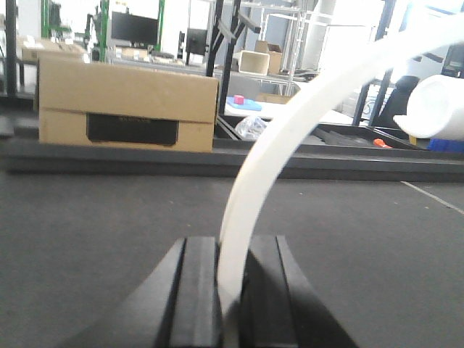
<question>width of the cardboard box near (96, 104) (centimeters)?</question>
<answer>21.1 cm</answer>
